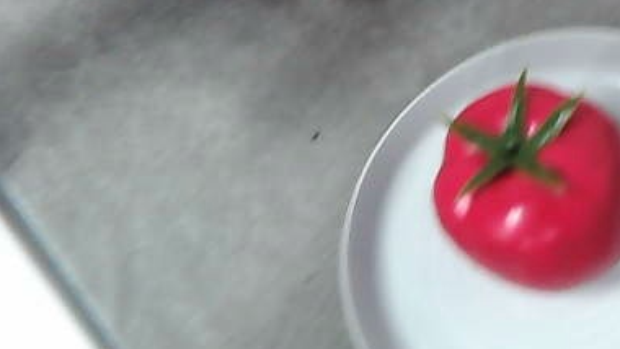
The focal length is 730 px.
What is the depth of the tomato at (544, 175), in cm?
26.7
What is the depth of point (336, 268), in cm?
35.6
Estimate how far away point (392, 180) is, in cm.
34.8
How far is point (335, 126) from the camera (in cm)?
38.0
